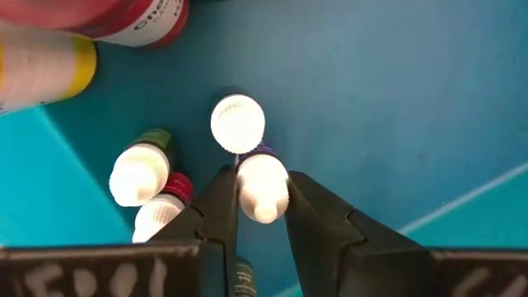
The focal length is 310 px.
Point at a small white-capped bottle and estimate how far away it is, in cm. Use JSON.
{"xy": [263, 175], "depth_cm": 9.4}
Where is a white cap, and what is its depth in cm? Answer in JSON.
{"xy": [237, 119], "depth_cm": 9.3}
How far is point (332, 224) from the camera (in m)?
0.068
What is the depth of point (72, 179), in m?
0.134
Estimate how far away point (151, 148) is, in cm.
10.4
